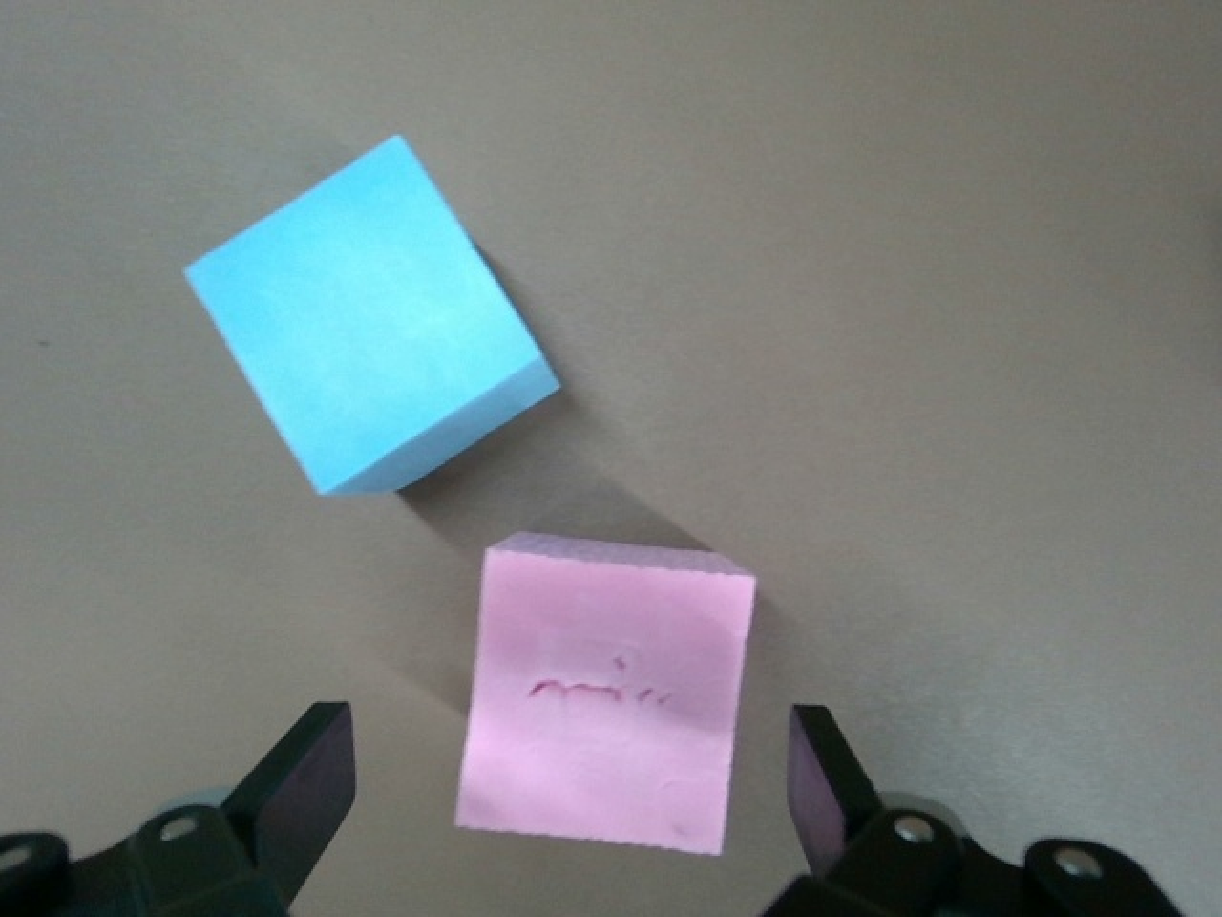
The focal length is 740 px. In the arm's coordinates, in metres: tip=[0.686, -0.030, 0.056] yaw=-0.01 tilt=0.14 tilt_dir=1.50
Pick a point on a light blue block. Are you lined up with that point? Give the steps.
Light blue block: at (367, 323)
Spot straight below the gripper: (570, 746)
Gap right in the image ≈ -0.044 m
Gap up in the image ≈ 0.096 m
Image right, in the arm's axes = (cos(yaw), sin(yaw)) = (cos(-0.01), sin(-0.01)) = (1.000, -0.010)
Image up, in the arm's axes = (-sin(yaw), cos(yaw)) = (0.010, 1.000)
Move = gap right × image right + gap up × image up = -0.044 × (1.000, -0.010) + 0.096 × (0.010, 1.000) = (-0.043, 0.096) m
Target = tip + move = (0.686, -0.030) + (-0.043, 0.096) = (0.643, 0.066) m
Length of the move = √((-0.043)² + 0.096²) = 0.105 m
Lined up (within 0.02 m)? 0.105 ≥ 0.02, so no
